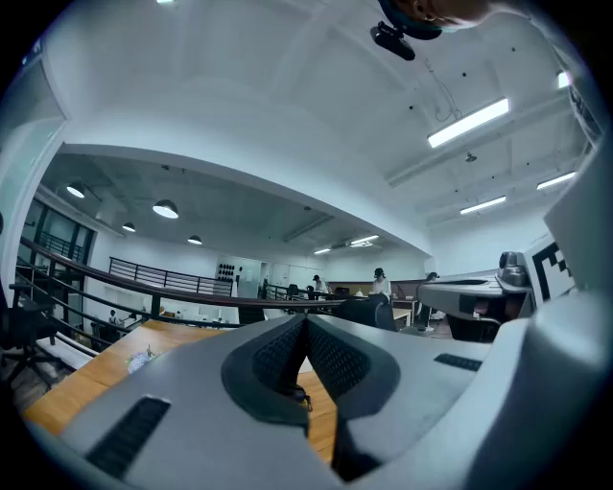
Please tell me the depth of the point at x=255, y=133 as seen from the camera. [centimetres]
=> 139.9 centimetres
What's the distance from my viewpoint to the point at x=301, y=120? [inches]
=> 70.7 inches
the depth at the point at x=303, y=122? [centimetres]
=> 180.9 centimetres
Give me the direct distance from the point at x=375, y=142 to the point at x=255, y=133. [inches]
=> 79.1 inches
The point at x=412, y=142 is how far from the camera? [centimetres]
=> 193.5 centimetres
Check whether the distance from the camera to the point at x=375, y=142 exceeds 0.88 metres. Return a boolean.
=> true
